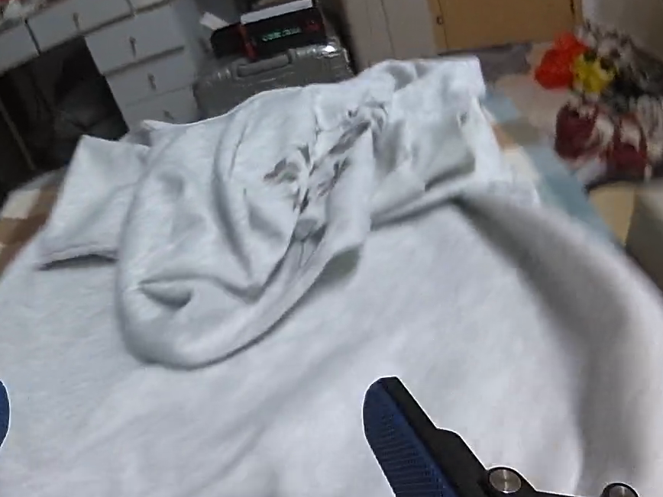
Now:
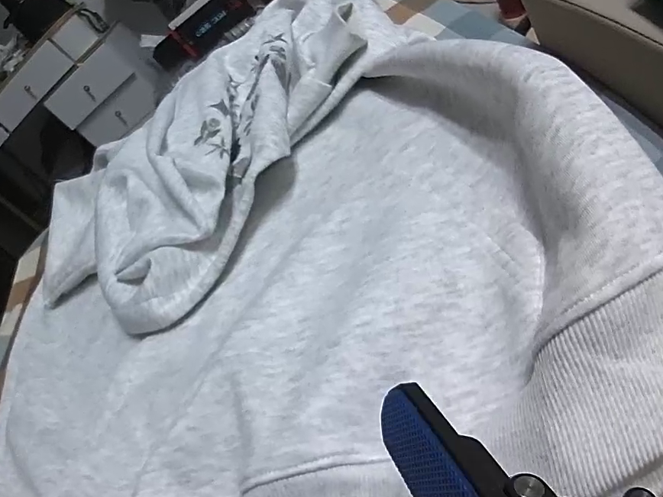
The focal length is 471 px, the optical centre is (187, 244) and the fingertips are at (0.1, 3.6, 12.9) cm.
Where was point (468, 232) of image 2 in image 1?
[525, 416]
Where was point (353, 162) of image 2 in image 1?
[426, 282]
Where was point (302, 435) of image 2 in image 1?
out of view
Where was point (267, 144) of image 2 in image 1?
[353, 225]
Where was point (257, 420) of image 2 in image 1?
out of view
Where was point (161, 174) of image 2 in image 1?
[223, 198]
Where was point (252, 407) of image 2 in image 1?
out of view
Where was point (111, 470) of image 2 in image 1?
out of view
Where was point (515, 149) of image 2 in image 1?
[591, 352]
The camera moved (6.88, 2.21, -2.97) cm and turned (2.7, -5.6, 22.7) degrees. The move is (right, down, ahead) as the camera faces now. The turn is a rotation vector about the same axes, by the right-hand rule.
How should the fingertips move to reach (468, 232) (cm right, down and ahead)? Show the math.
Match in image 1: (525, 416)
Lens distortion: too large to triangulate
Depth ≈ 17.0 cm
Right of the camera ≈ 11.6 cm
Down from the camera ≈ -0.5 cm
Offset = (right, down, depth) − fingertips = (11.6, -0.5, 17.0) − (0.1, 3.6, 12.9) = (11.5, -4.1, 4.1) cm
Between the fingers? no
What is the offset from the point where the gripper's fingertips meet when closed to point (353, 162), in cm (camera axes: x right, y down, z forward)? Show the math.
Match in image 1: (426, 282)
Lens distortion: too large to triangulate
Depth ≈ 27.5 cm
Right of the camera ≈ 10.2 cm
Down from the camera ≈ -5.0 cm
Offset = (right, down, depth) − fingertips = (10.2, -5.0, 27.5) − (0.1, 3.6, 12.9) = (10.1, -8.6, 14.6) cm
Between the fingers? no
